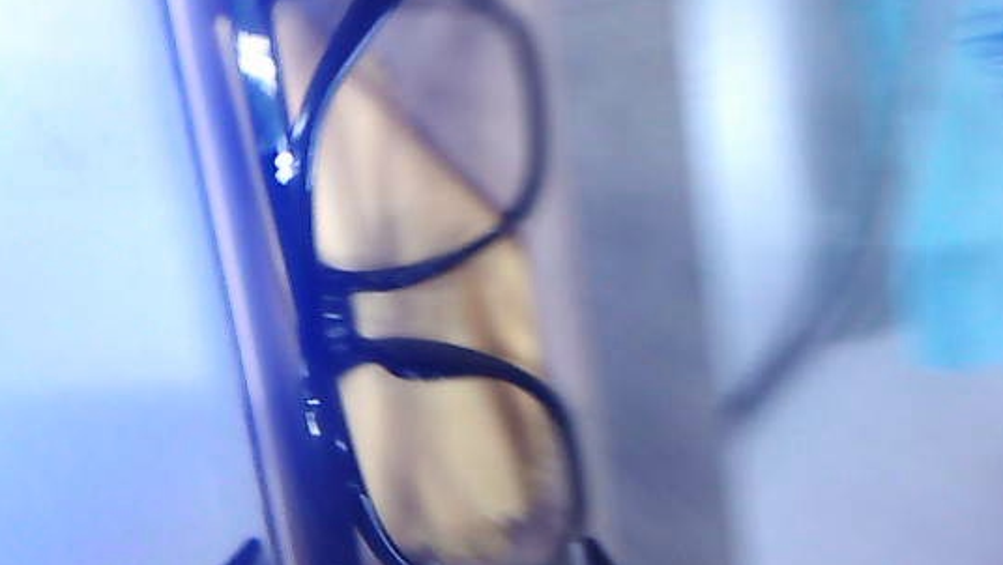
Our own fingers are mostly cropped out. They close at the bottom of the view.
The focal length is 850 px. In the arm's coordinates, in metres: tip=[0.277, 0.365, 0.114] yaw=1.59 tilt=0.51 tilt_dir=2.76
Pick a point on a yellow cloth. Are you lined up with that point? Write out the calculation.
Yellow cloth: pixel (442, 390)
Spot straight below the gripper: (382, 359)
Error right in the image ≈ 0.013 m
Error up in the image ≈ -0.007 m
Image right, in the arm's axes = (cos(yaw), sin(yaw)) = (cos(1.59), sin(1.59)) = (-0.019, 1.000)
Image up, in the arm's axes = (-sin(yaw), cos(yaw)) = (-1.000, -0.019)
Move = error right × image right + error up × image up = 0.013 × (-0.019, 1.000) + (-0.007) × (-1.000, -0.019) = (0.007, 0.013) m
Target = tip + move = (0.277, 0.365) + (0.007, 0.013) = (0.284, 0.378) m
Distance to move = √(0.007² + 0.013²) = 0.015 m
Lined up (within 0.02 m)? 0.015 < 0.02, so yes
